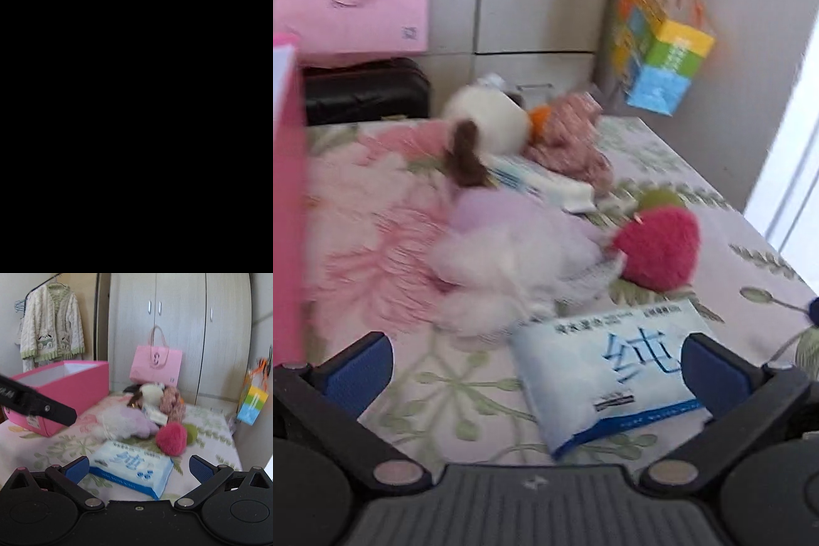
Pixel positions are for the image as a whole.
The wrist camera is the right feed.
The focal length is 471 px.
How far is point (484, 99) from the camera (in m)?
0.374
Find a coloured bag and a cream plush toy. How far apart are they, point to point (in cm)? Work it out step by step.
Coloured bag: pixel (666, 60), depth ≈ 79.6 cm
Cream plush toy: pixel (490, 124), depth ≈ 36.4 cm
Offset in the image plane ≈ 35.6 cm
Depth offset = 79.6 − 36.4 = 43.2 cm
Straight-line distance = √(offset in the image plane² + depth offset²) = √(35.6² + 43.2²) = 56.0 cm
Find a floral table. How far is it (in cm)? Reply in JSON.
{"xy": [415, 381], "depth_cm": 23.4}
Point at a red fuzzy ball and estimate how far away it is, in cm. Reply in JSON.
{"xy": [660, 249], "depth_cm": 29.4}
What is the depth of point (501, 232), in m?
0.245
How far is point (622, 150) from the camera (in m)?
0.475
